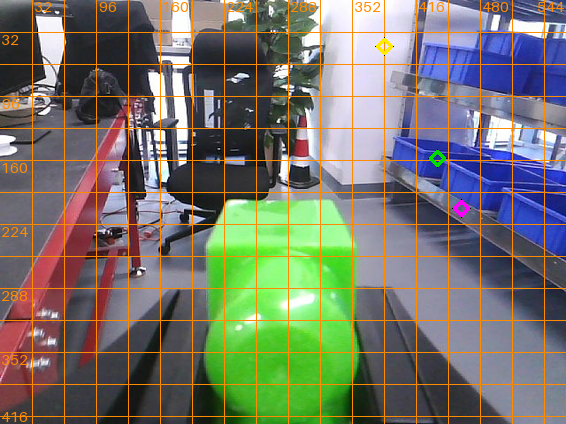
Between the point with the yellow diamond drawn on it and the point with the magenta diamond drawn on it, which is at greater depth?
The point with the yellow diamond drawn on it.

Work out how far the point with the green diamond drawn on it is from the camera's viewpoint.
Approximately 2.38 m.

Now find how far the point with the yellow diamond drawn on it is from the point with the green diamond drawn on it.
Best guess: 0.75 m.

